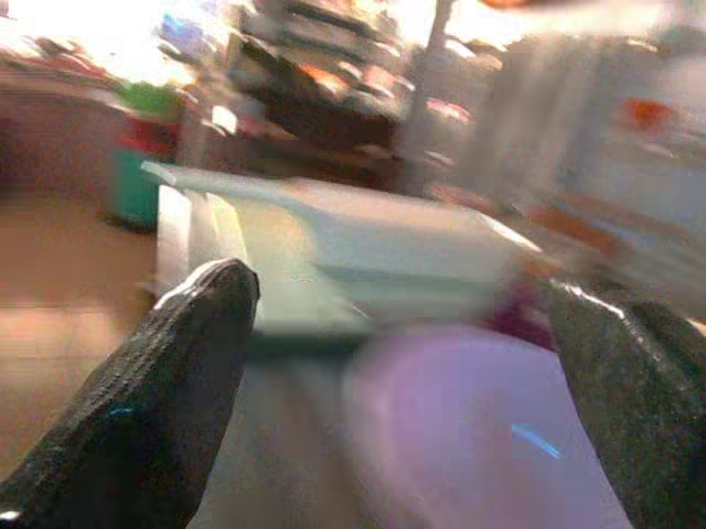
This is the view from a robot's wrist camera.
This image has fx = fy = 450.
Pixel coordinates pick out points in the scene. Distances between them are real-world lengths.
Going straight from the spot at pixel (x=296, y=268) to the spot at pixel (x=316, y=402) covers one hundred sixty-five millimetres.
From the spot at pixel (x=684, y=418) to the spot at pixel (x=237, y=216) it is three hundred ninety-five millimetres.
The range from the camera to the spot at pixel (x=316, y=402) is two hundred seventy millimetres.
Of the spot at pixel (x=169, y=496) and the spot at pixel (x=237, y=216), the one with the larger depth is the spot at pixel (x=237, y=216).
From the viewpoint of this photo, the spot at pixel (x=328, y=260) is four hundred sixteen millimetres away.
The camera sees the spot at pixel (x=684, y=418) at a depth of sixty-one millimetres.
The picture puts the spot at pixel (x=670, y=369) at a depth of sixty-five millimetres.
